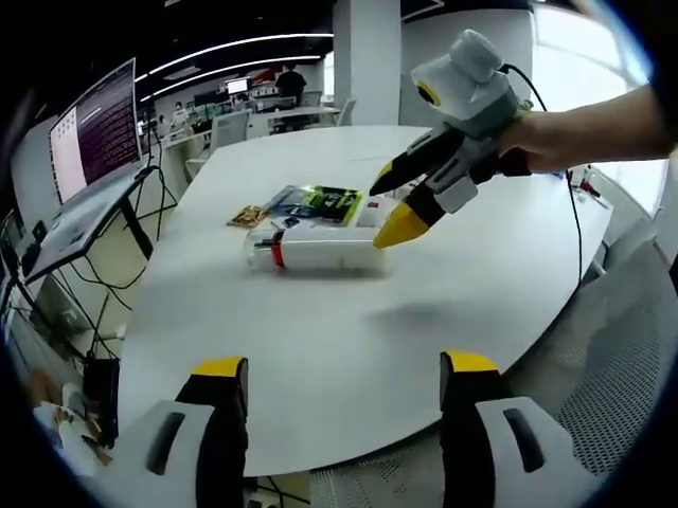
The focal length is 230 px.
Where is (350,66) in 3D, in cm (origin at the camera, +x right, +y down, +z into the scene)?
(7.7, -248.8, 220.0)

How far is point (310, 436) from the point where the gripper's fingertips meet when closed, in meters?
0.092

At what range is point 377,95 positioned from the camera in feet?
8.417

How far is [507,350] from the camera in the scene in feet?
0.562

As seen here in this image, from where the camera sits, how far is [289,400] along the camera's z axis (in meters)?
0.152

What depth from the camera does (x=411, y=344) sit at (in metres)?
0.191

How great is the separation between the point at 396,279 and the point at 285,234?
0.456ft

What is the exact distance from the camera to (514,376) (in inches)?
5.95

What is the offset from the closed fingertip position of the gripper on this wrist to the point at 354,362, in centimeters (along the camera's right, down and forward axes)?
(1.1, 4.4, 5.6)

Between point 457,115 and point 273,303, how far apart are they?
0.245 m

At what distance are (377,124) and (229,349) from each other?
133.47 inches

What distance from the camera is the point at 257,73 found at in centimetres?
380.2

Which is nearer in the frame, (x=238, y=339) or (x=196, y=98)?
(x=238, y=339)

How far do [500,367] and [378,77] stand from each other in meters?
3.407

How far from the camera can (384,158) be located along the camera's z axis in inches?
23.60

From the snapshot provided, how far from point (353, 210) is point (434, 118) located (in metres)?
3.449

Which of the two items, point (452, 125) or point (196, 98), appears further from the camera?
point (196, 98)

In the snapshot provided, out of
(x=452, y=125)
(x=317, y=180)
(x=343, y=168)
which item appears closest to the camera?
(x=452, y=125)

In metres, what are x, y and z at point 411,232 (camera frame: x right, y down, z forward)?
(0.055, -0.018, 0.177)

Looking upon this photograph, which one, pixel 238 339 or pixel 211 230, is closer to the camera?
pixel 238 339

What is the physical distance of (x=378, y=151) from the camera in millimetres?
653

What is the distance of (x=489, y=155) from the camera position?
0.133 metres

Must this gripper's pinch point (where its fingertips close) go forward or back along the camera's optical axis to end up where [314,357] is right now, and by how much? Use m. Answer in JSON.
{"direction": "forward", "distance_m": 0.060}

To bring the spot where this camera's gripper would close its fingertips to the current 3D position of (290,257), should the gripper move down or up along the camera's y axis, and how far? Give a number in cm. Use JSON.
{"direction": "up", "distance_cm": 4.7}

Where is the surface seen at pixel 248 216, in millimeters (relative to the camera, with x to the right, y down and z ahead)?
(-165, -66, 359)

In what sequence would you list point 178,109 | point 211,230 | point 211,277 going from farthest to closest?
point 178,109, point 211,230, point 211,277

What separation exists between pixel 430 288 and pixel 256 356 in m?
0.197
